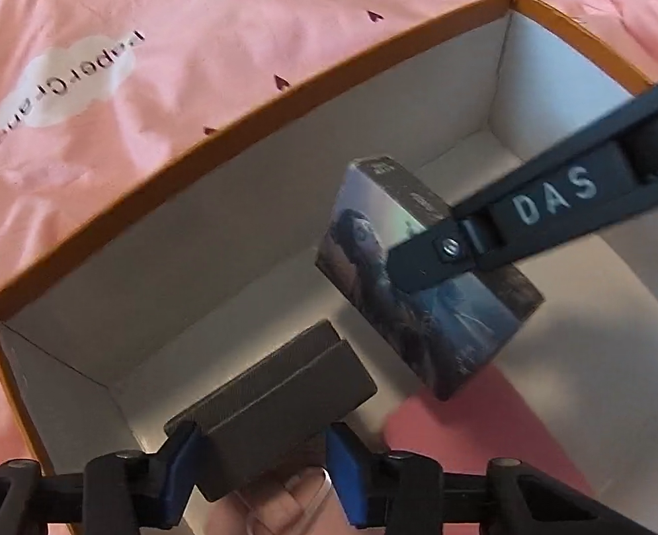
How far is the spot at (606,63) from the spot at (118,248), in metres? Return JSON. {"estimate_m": 0.242}
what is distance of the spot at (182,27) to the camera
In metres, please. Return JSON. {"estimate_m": 0.385}
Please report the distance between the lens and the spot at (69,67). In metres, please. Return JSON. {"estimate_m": 0.383}
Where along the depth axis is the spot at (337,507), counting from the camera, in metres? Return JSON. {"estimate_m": 0.178}
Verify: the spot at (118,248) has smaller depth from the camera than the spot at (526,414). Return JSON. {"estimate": true}
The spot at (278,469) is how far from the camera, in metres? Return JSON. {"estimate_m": 0.186}
